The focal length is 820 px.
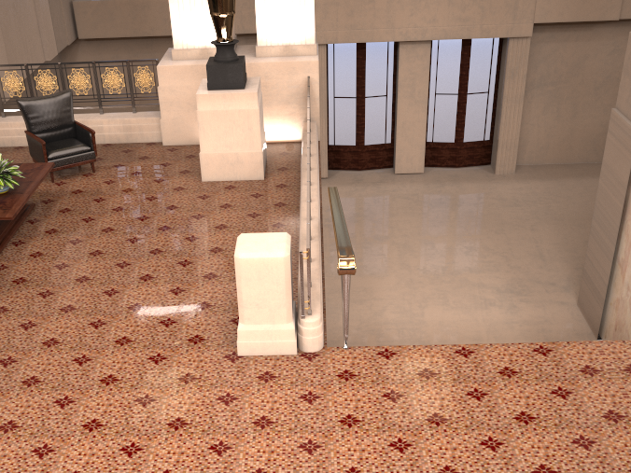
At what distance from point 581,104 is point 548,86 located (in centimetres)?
84

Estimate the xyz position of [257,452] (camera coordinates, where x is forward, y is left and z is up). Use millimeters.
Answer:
(4995, 363, -1337)

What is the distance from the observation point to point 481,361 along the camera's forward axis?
5.90 metres

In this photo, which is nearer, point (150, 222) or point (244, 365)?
point (244, 365)

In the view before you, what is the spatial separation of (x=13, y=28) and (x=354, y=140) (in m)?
7.25

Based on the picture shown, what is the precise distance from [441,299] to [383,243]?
7.43 ft

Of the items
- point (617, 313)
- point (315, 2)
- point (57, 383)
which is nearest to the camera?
point (57, 383)

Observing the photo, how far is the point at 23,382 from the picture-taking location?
5.76 metres

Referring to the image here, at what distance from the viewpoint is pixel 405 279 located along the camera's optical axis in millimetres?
13660

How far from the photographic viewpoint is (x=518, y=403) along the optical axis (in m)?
5.42

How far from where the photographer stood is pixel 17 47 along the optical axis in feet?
45.5

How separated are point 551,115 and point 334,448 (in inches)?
568

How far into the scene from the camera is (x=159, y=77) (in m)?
10.3

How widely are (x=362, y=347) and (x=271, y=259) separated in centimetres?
100

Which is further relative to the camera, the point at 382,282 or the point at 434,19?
the point at 434,19

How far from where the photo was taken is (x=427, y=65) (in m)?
17.2

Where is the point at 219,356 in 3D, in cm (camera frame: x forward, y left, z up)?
(603, 71, -89)

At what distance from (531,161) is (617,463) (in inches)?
560

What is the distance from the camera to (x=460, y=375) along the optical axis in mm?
5743

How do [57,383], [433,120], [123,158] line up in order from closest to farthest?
1. [57,383]
2. [123,158]
3. [433,120]

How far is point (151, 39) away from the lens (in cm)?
1738

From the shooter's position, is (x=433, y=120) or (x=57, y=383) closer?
(x=57, y=383)

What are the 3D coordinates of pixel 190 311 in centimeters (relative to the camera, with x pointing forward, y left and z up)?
(668, 102, -60)
